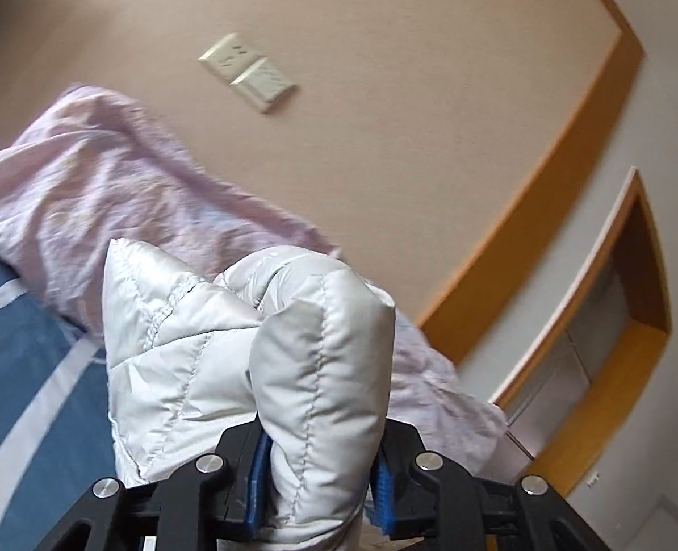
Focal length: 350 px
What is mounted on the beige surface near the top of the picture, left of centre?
It is a pair of pale electrical wall plates, with socket holes visible.
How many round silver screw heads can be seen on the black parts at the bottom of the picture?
There are four round silver screw heads.
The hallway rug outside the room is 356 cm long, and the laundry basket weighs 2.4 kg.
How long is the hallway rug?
356 cm
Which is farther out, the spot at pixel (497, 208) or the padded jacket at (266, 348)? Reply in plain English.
the spot at pixel (497, 208)
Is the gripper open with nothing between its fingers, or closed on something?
It is closed on a bunched-up part of the white quilted item.
